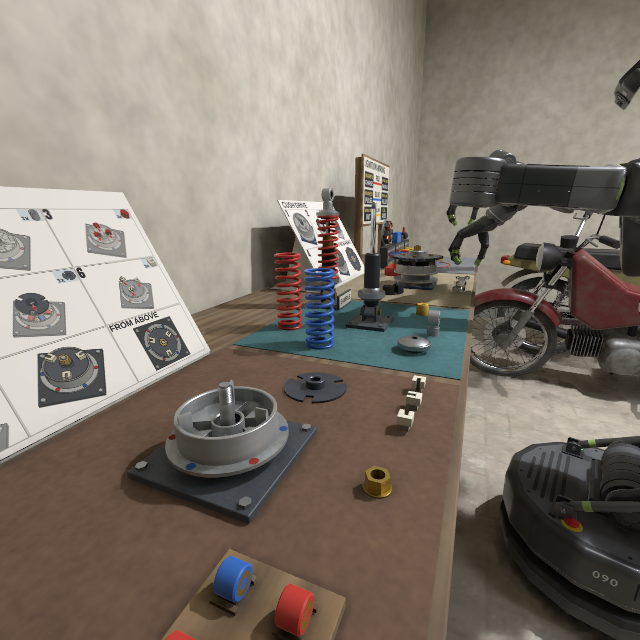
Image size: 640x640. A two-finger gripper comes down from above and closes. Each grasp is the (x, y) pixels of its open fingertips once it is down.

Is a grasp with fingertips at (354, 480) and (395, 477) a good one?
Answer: Yes

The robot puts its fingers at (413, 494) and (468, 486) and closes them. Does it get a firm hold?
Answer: No

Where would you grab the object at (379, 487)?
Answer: [[351, 482], [403, 488]]

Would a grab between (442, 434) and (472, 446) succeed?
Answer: No

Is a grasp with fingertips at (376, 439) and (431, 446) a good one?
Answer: No

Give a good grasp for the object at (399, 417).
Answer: [[386, 421], [423, 429]]

